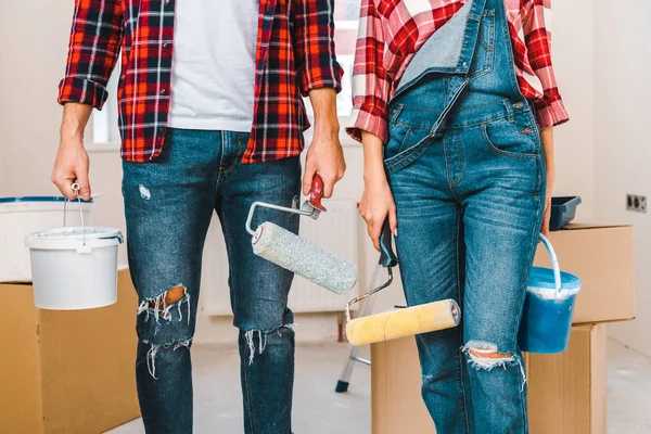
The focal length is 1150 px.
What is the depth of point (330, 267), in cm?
239.0
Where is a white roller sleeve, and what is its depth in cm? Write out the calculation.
Pixel: (304, 258)
Opposite edges: (256, 234), (354, 283)
Apparent size = sqrt((354 - 256)**2 + (283 - 234)**2) = 110 px
Real size ~ 22.7 cm
Depth = focal length * real size / apparent size = 1150 * 22.7 / 110 = 237.3 cm
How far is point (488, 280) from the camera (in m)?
2.347
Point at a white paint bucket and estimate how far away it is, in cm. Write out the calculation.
Pixel: (74, 267)
Opposite edges: (32, 275), (116, 259)
Apparent size = sqrt((116 - 32)**2 + (275 - 259)**2) = 86 px
Real size ~ 21.7 cm
Depth = focal length * real size / apparent size = 1150 * 21.7 / 86 = 290.2 cm
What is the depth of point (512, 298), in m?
2.346
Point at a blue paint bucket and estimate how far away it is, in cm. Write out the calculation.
Pixel: (548, 307)
Opposite edges: (540, 353), (548, 240)
Apparent size = sqrt((548 - 540)**2 + (353 - 240)**2) = 113 px
Real size ~ 24.2 cm
Depth = focal length * real size / apparent size = 1150 * 24.2 / 113 = 246.3 cm
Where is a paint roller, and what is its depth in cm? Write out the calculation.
Pixel: (400, 315)
Opposite edges: (349, 302), (459, 320)
Apparent size = sqrt((459 - 349)**2 + (320 - 302)**2) = 111 px
Real size ~ 22.9 cm
Depth = focal length * real size / apparent size = 1150 * 22.9 / 111 = 237.3 cm
